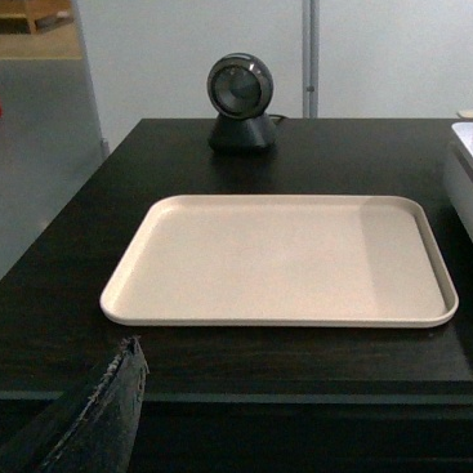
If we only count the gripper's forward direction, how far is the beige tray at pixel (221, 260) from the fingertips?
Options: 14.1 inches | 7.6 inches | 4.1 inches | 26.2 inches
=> 14.1 inches
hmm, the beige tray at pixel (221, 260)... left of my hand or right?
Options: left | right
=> left
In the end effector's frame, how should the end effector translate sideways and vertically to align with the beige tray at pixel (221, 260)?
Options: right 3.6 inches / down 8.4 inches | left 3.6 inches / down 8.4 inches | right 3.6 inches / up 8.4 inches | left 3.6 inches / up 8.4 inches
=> left 3.6 inches / down 8.4 inches
